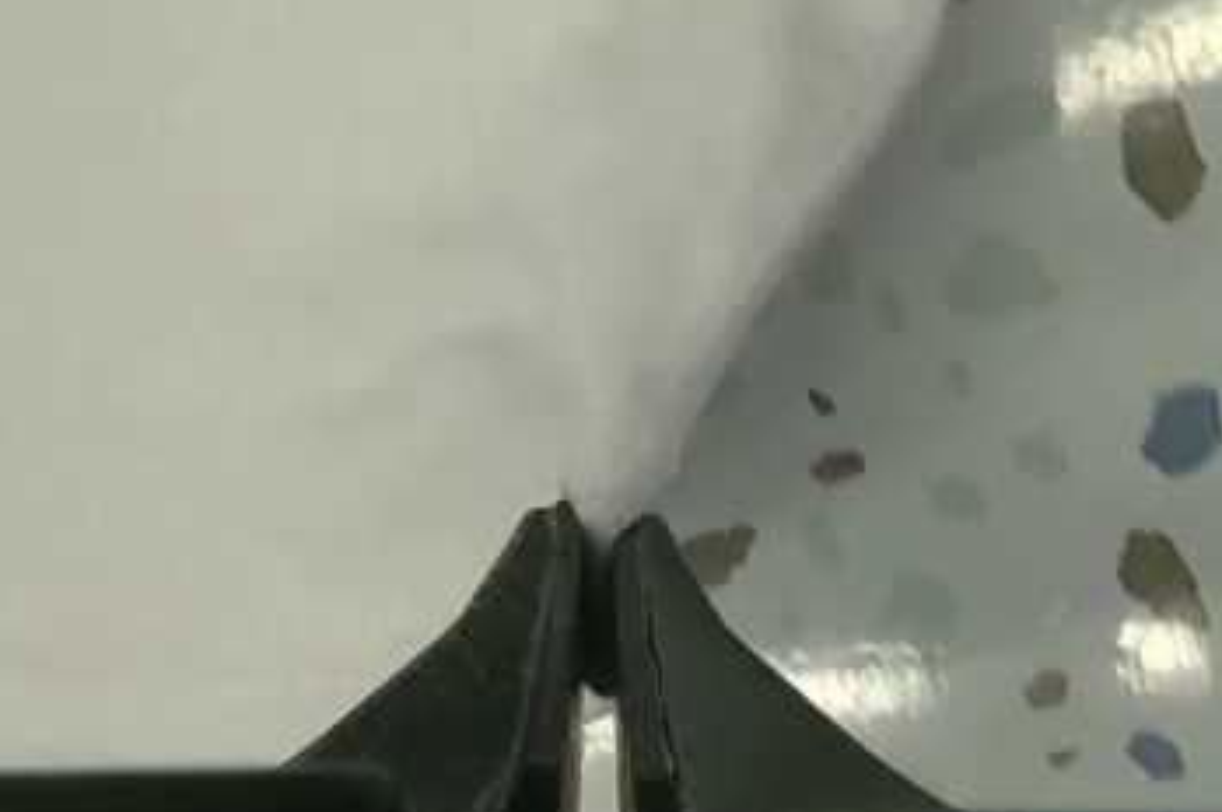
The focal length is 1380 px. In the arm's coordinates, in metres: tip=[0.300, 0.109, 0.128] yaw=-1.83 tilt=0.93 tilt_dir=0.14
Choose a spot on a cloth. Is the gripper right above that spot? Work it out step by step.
Cloth: pixel (201, 78)
Where the gripper would land: (902, 453)
Gap right in the picture ≈ -0.153 m
Gap up in the picture ≈ 0.077 m
Picture right, in the arm's axes = (cos(yaw), sin(yaw)) = (cos(-1.83), sin(-1.83)) = (-0.256, -0.967)
Picture up, in the arm's axes = (-sin(yaw), cos(yaw)) = (0.967, -0.256)
Move = gap right · picture right + gap up · picture up = -0.153 · (-0.256, -0.967) + 0.077 · (0.967, -0.256) = (0.114, 0.128) m
New position = tip + move = (0.300, 0.109) + (0.114, 0.128) = (0.414, 0.237) m
Length of the move = √(0.114² + 0.128²) = 0.171 m
Lined up (within 0.02 m)? 0.171 ≥ 0.02, so no
